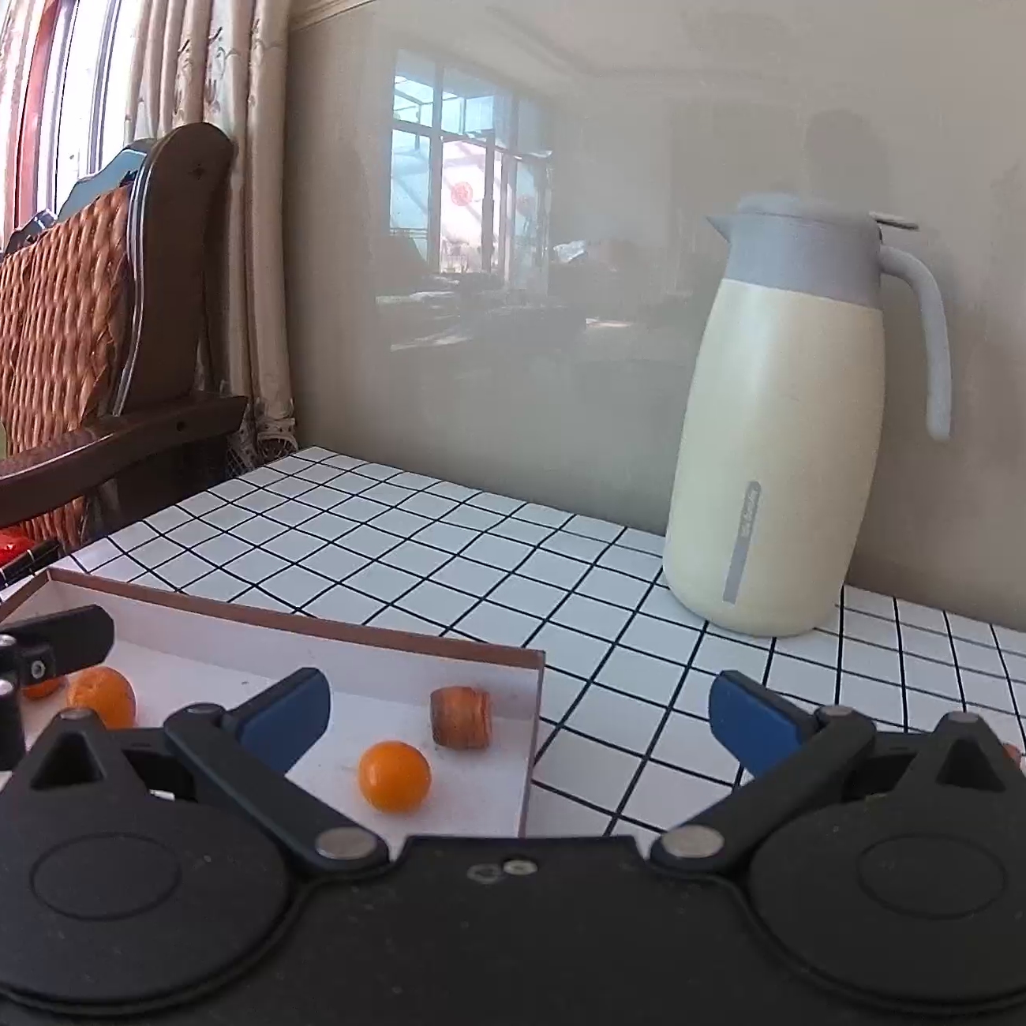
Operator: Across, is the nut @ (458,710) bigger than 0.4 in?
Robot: Yes.
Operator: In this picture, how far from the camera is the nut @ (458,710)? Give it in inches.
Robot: Its depth is about 10.2 in.
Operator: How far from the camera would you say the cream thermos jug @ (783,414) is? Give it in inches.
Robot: Roughly 11.9 in.
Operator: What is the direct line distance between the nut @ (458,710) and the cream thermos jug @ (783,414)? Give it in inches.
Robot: Best guess: 9.2 in.
